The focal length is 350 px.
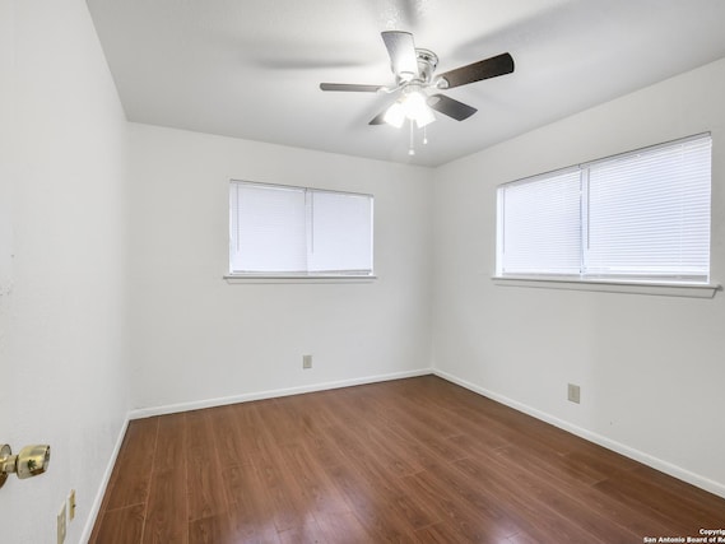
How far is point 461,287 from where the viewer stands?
375cm

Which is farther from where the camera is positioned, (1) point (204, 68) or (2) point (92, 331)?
(1) point (204, 68)

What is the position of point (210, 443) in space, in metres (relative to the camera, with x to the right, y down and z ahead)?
(-1.06, 1.20, 2.43)

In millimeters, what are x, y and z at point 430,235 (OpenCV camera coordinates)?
(773, -427, 4141)

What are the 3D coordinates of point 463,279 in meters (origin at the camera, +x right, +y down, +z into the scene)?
(1.04, 0.08, 3.73)

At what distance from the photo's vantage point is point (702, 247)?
2.15m

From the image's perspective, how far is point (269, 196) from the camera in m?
3.30

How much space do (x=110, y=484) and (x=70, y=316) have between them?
48.4 inches

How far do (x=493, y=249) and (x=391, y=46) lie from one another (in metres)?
2.32

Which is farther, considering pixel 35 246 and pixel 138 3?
pixel 138 3

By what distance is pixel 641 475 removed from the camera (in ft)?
7.25

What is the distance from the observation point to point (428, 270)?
414 centimetres

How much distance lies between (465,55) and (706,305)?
6.38ft

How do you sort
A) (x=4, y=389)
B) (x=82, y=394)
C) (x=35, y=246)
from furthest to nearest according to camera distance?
1. (x=82, y=394)
2. (x=35, y=246)
3. (x=4, y=389)

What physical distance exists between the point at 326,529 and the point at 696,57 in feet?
10.3

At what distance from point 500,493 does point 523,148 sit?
2.62 metres

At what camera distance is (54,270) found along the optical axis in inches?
45.5

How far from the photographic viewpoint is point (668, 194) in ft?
7.55

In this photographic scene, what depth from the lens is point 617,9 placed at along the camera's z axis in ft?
5.38

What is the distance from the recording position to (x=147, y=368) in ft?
9.24

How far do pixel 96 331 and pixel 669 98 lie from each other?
3.50 metres

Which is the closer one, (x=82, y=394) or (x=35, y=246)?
(x=35, y=246)

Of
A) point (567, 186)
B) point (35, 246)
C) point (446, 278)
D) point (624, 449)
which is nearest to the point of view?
point (35, 246)
